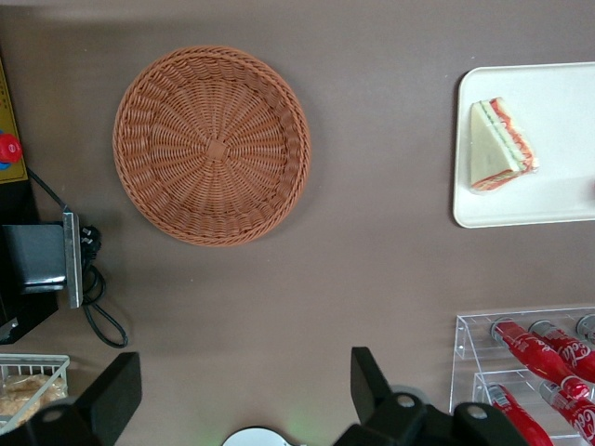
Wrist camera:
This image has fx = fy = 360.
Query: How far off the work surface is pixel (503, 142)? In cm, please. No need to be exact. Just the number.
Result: 7
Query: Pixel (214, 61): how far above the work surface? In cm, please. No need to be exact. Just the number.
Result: 4
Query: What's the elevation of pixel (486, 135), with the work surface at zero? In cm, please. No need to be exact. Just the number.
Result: 4
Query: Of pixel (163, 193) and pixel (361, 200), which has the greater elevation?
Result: pixel (163, 193)
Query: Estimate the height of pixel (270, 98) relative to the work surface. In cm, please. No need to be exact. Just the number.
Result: 3
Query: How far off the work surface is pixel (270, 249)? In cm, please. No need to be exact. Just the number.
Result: 0
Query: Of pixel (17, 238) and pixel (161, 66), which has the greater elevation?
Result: pixel (17, 238)
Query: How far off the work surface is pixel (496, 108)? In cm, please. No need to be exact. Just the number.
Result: 2
